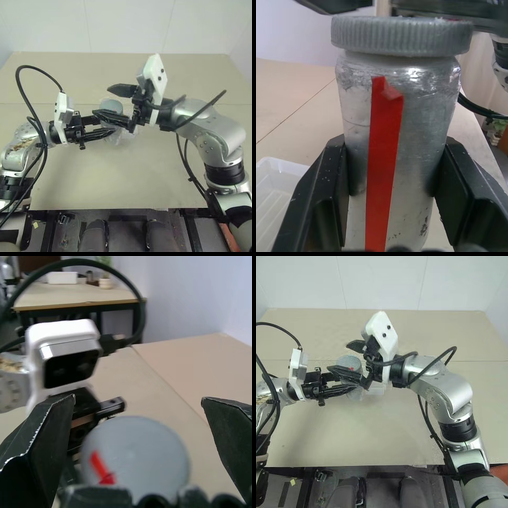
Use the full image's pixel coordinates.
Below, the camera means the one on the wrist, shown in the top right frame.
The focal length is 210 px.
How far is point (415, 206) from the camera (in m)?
0.082
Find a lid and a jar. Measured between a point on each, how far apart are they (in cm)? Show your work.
Lid: pixel (399, 34), depth ≈ 5.6 cm
Jar: pixel (397, 133), depth ≈ 6.4 cm
Difference in the image plane ≈ 2.7 cm
Depth difference = 6.4 - 5.6 = 0.8 cm
Straight-line distance = sqrt(difference in the image plane^2 + depth difference^2) = sqrt(2.7^2 + 0.8^2) = 2.8 cm
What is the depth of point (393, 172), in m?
0.070
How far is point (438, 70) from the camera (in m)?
0.060
